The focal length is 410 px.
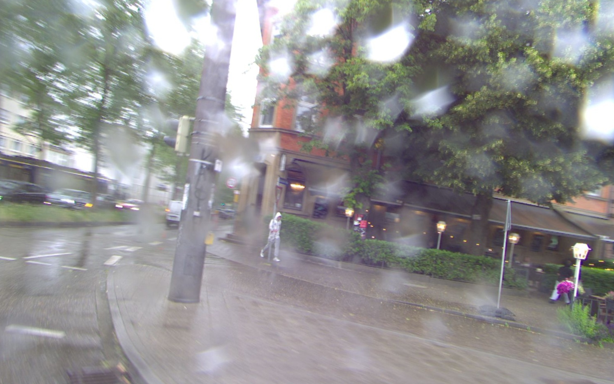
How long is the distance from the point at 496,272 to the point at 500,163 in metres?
4.35

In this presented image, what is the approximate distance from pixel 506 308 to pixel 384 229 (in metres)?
9.55

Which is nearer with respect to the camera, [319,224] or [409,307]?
[409,307]

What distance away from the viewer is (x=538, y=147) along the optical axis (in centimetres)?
1300

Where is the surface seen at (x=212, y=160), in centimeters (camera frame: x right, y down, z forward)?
(-153, -48, 655)

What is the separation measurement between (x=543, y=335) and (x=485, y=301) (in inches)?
121

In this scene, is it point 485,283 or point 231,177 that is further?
point 231,177

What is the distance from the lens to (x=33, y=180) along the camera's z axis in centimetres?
3414

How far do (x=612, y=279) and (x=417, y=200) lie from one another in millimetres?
8244

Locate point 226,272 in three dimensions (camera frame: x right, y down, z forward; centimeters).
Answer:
(-217, 211, 1086)

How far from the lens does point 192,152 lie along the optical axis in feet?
21.3

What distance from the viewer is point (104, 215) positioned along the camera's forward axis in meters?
21.7

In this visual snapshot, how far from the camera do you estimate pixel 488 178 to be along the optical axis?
43.1 ft

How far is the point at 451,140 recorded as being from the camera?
45.6 feet

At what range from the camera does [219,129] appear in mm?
6533

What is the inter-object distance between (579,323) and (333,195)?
379 inches

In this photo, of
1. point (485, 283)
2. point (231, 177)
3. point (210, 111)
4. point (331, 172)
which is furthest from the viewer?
point (231, 177)

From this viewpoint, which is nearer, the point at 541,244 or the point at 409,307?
the point at 409,307

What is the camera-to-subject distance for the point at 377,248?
602 inches

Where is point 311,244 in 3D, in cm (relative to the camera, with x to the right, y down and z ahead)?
(18, 205, 1626)

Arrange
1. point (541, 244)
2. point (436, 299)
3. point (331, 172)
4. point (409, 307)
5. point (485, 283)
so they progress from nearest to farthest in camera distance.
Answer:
point (409, 307), point (436, 299), point (485, 283), point (331, 172), point (541, 244)

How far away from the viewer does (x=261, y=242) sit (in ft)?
63.2

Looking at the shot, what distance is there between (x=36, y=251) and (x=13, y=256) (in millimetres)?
998
